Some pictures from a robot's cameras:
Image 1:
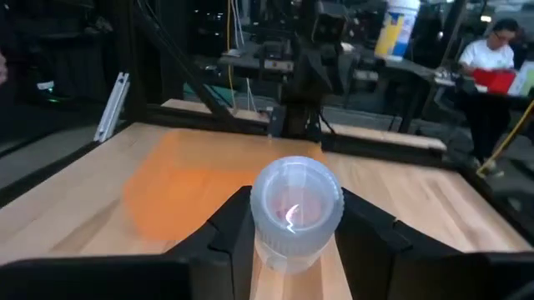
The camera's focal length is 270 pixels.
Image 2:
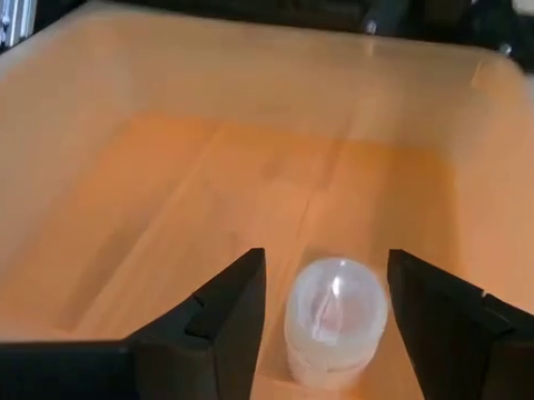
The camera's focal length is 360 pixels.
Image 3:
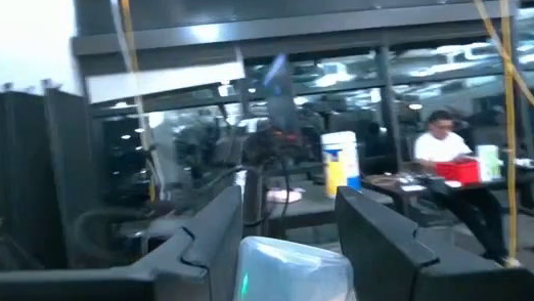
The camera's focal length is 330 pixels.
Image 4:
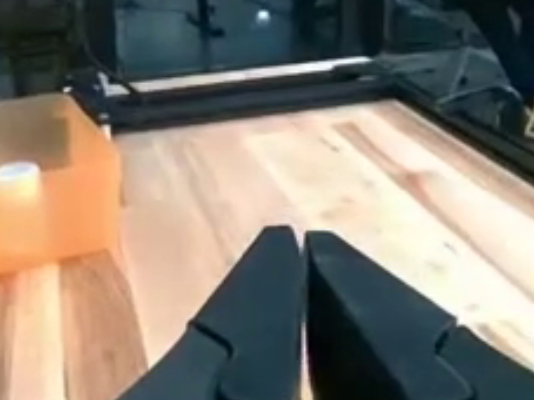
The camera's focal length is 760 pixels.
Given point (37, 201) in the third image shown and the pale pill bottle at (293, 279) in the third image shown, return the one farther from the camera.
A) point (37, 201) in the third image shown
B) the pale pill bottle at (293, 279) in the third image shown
A)
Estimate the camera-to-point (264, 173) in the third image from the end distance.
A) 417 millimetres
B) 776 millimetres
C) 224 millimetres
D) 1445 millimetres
C)
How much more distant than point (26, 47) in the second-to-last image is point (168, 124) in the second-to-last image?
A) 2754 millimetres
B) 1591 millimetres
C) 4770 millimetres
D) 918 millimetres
D)
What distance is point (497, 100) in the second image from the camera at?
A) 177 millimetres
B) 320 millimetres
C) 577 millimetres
A)
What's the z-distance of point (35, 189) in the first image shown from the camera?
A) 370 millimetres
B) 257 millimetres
A)
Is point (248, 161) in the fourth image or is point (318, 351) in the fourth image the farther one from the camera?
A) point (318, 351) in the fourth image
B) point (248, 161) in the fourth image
B)
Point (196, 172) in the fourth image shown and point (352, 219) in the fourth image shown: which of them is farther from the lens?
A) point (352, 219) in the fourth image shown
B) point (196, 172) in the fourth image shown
B)
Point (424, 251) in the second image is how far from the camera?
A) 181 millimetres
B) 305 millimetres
A)
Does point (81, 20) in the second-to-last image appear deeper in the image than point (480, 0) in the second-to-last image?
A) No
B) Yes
A)
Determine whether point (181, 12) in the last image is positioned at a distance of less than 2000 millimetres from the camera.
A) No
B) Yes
A)
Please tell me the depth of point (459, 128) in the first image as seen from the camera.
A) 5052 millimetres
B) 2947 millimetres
B)
